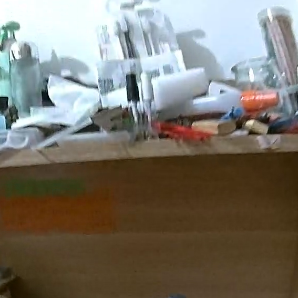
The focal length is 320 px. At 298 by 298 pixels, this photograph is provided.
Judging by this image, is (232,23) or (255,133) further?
(232,23)

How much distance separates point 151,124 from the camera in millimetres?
308

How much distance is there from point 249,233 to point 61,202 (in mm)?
314

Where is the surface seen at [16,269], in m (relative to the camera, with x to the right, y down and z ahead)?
(-0.234, 0.214, 0.517)

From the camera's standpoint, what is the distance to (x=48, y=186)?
515 millimetres

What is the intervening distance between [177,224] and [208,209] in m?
0.05

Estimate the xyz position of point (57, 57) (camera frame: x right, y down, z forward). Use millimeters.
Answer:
(-146, -159, 527)

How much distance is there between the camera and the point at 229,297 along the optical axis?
501 millimetres

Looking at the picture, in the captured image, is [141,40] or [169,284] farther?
[169,284]

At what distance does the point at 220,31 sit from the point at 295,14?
0.16 m

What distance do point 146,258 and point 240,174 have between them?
204mm

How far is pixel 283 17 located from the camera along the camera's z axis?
0.42m

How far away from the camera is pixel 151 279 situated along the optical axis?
50.8cm

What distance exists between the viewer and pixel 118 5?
46.1cm

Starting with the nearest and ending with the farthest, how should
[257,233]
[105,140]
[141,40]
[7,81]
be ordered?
[105,140] → [7,81] → [141,40] → [257,233]

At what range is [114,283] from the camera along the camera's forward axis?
0.51 meters

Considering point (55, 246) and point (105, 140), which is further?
point (55, 246)

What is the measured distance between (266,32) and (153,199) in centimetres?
31.5

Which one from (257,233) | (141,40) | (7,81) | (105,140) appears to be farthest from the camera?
(257,233)

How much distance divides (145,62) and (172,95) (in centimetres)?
14.4

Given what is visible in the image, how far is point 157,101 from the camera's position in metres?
0.32

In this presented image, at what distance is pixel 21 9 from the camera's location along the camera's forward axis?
1.741ft

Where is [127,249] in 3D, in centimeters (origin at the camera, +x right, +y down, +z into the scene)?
(-3.3, 16.1, 51.0)
